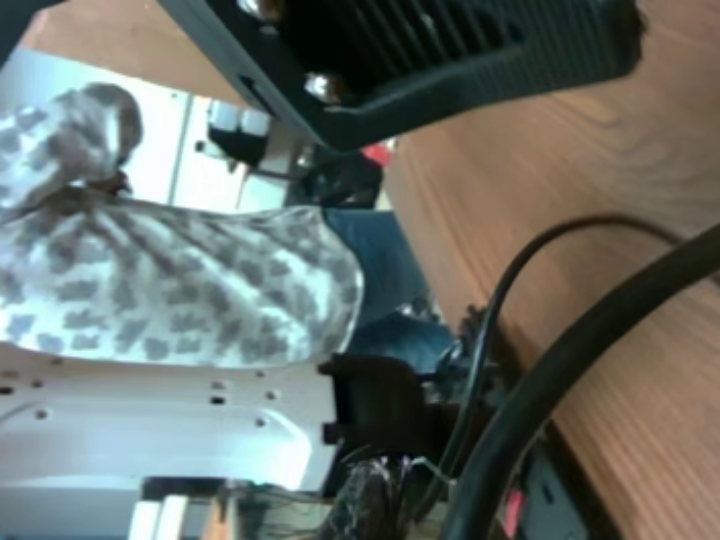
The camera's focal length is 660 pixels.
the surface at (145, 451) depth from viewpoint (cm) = 38.4
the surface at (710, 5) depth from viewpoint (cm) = 38.1
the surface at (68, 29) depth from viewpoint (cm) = 87.5
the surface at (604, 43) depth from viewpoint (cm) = 8.5
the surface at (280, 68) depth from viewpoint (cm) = 12.8
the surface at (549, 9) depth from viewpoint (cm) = 8.6
